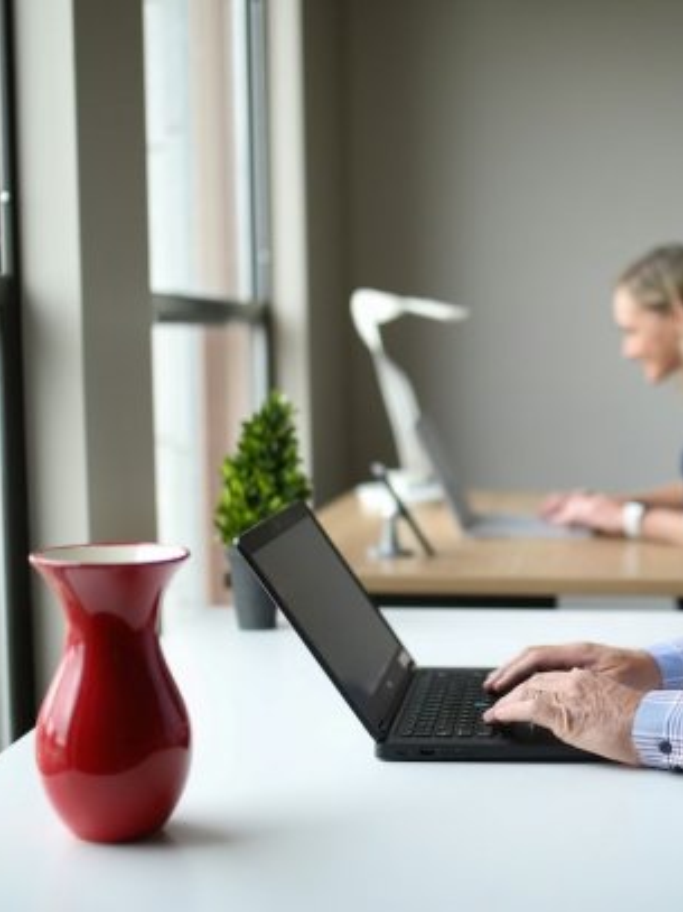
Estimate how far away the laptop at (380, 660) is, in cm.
155.1
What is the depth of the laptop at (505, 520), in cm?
322.5
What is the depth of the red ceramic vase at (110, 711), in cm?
115.9
